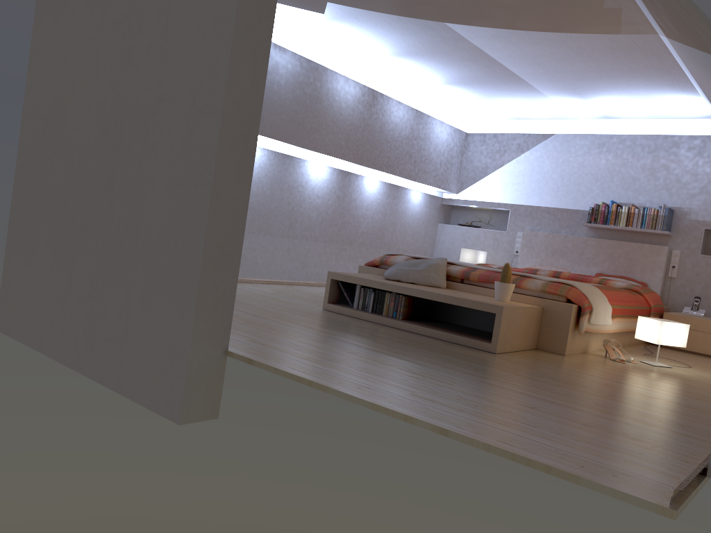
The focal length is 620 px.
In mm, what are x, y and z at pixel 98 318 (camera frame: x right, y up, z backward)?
(-1321, -266, -3161)

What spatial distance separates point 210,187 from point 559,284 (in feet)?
9.29

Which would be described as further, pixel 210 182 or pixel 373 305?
pixel 373 305

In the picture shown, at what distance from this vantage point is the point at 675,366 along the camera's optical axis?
181 inches

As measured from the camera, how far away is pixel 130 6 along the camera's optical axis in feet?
10.3

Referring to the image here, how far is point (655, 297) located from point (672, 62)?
2130 millimetres

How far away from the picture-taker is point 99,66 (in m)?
3.30

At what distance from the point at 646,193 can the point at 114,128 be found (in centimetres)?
577

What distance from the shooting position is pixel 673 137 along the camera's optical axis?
668 centimetres

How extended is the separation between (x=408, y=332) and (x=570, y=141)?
14.1 feet

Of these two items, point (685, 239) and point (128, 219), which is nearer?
point (128, 219)

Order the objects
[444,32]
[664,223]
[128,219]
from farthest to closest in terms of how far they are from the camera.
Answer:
[664,223] → [444,32] → [128,219]

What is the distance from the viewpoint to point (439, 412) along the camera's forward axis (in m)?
2.29

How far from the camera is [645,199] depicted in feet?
22.4

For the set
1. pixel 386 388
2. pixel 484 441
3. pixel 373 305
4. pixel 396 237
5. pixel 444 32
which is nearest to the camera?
pixel 484 441

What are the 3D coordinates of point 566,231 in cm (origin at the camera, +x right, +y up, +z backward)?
(252, 42, -735)

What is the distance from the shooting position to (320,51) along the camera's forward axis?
5958 millimetres

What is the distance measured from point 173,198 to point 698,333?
491 cm

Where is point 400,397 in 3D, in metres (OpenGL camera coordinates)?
(0.18, -0.52, -2.44)

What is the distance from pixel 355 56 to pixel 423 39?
39.8 inches

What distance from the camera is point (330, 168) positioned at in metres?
6.63

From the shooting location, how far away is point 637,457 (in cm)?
209

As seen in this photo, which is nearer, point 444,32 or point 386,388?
point 386,388
